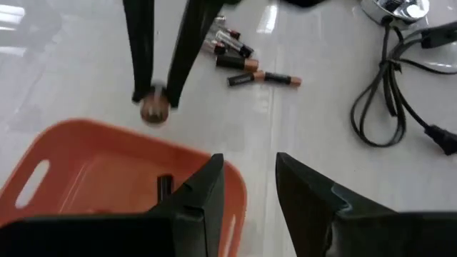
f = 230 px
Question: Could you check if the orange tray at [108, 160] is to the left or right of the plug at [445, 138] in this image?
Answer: left

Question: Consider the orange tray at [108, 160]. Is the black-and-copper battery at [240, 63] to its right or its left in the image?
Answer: right

